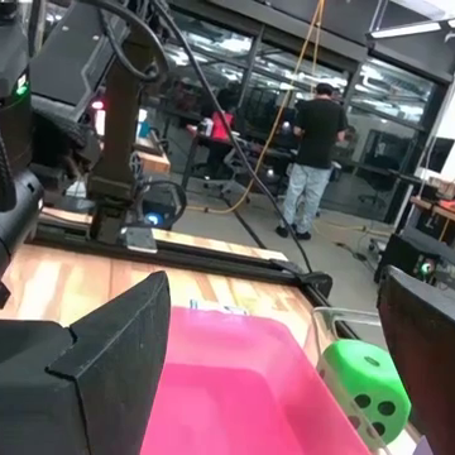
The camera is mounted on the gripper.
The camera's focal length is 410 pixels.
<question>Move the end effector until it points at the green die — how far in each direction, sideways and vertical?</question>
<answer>It needs 9.9 cm to the right and 21.8 cm down.</answer>
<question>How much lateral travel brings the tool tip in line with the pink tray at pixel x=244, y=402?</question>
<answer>From here, 1.1 cm to the left.</answer>
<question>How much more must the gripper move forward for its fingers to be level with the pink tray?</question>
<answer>24.2 cm along the approach axis.</answer>
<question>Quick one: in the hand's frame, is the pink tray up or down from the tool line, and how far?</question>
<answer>The pink tray is 27.2 cm down.</answer>
